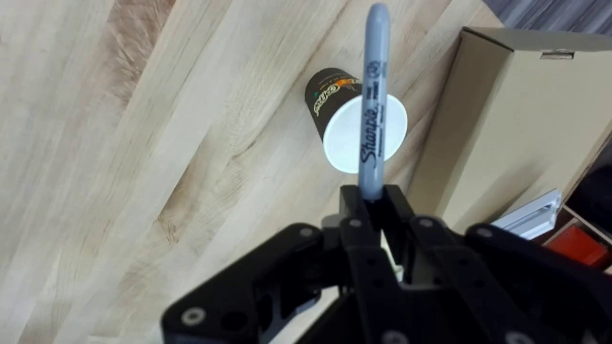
Camera-to-spot at pixel (159, 52) range, in cm? No need to be exact.
35
Depth of the grey marker at (374, 102) from the viewer, in cm? No need to be exact.
15
How far is the spot at pixel (327, 129) from where the picture was taken, in cm? No need to be exact.
33
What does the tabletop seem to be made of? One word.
Wood
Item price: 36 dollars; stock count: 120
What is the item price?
The item price is 36 dollars.
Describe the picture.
A black robotic gripper holds a grey Sharpie above a wooden surface, with a paper cup behind it and a cardboard box to the right.
Work out how far the grey marker at (374, 102) is from the spot at pixel (251, 246). Use cm. No need to be exact.
45
